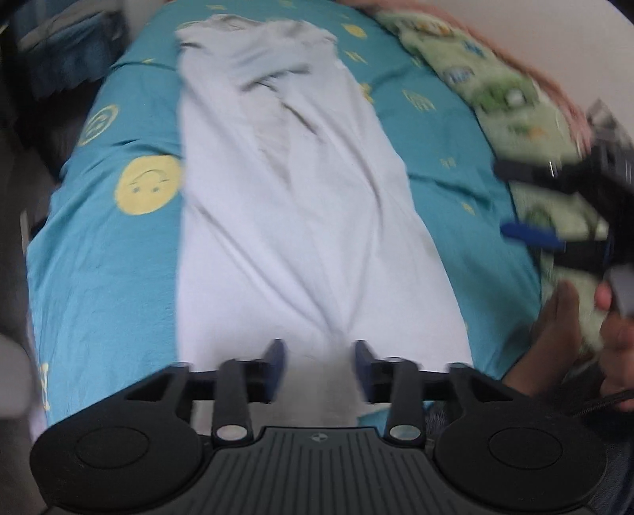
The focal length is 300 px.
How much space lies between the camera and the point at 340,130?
317mm

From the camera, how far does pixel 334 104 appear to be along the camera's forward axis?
0.355m

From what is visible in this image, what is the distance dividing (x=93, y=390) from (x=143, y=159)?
235mm

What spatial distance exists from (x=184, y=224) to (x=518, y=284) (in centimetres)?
41.1

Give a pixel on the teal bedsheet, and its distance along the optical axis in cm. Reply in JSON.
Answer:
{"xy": [103, 253], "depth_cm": 21.9}

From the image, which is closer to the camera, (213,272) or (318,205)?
(213,272)

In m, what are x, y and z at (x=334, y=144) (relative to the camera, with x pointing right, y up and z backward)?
(0.015, 0.147, -0.307)

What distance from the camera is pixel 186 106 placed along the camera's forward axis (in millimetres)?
284

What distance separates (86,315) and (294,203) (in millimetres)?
213

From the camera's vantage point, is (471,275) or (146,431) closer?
(146,431)

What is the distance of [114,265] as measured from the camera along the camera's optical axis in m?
0.218

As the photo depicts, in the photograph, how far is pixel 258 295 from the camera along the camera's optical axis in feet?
0.725

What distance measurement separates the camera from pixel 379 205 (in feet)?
0.918

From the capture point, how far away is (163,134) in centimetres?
27.8

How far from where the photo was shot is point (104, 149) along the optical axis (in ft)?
0.842

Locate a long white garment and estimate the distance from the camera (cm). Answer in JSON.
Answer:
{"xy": [300, 221], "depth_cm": 24.9}

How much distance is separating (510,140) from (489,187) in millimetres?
111

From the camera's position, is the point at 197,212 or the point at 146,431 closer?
the point at 146,431

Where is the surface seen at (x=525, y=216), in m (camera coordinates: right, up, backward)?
(0.328, 0.097, -0.386)
